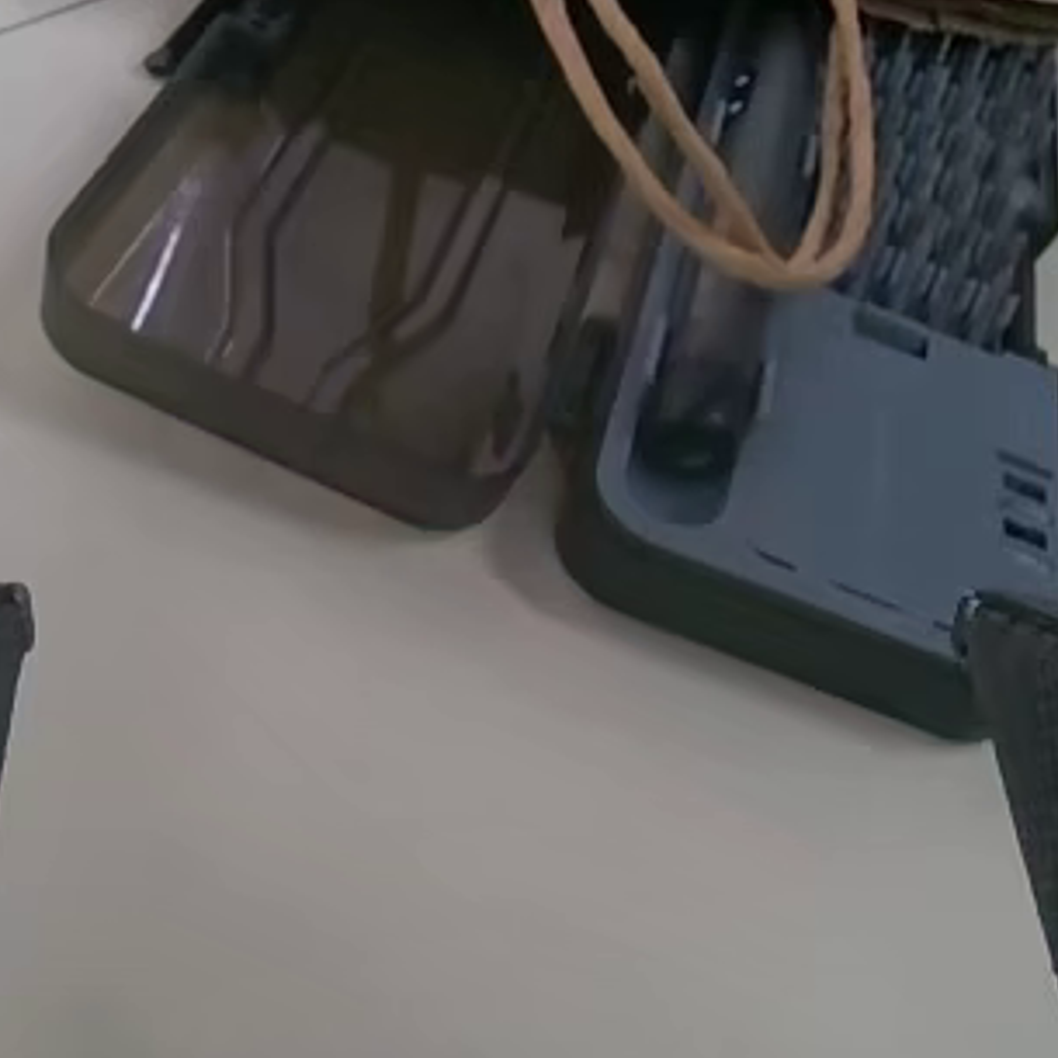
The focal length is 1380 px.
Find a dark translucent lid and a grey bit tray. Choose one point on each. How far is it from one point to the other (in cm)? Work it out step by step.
Dark translucent lid: pixel (306, 244), depth ≈ 23.0 cm
Grey bit tray: pixel (855, 456), depth ≈ 21.8 cm
Offset in the image plane ≈ 9.5 cm
Depth offset = 23.0 − 21.8 = 1.2 cm
Distance = √(offset in the image plane² + depth offset²) = √(9.5² + 1.2²) = 9.6 cm
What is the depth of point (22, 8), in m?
0.272
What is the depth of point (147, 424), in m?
0.215
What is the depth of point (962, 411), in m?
0.231
